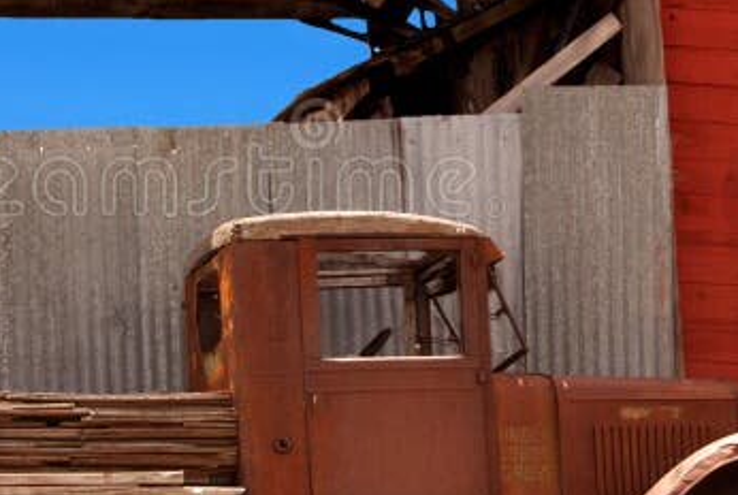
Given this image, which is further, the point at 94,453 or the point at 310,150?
the point at 310,150

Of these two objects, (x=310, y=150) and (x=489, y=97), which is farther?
(x=489, y=97)

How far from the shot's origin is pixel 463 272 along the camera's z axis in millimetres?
9654

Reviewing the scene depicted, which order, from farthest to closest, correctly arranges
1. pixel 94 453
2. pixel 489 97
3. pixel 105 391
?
1. pixel 489 97
2. pixel 105 391
3. pixel 94 453

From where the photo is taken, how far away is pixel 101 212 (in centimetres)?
1175

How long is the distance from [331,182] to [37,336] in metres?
2.07

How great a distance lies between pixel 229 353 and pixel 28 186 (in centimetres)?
273

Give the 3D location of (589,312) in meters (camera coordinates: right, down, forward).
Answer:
(1.37, 0.40, 12.18)

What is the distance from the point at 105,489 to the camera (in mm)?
9065

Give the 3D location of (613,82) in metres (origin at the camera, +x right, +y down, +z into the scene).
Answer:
(1.67, -1.14, 13.29)

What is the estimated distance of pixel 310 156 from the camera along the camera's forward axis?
12039 millimetres

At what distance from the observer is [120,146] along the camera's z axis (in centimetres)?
1177

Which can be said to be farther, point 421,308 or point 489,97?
point 489,97

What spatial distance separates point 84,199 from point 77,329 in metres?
0.81

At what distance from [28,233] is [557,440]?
12.1 feet

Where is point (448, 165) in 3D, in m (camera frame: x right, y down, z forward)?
(0.50, -0.52, 12.16)

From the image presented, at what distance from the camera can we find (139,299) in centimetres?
1174

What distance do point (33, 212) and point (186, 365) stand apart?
155 centimetres

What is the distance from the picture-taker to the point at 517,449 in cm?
980

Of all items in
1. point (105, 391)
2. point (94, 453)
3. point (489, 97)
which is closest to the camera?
point (94, 453)

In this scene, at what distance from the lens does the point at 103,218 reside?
463 inches

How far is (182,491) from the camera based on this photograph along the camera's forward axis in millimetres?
9101

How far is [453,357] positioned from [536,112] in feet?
9.87
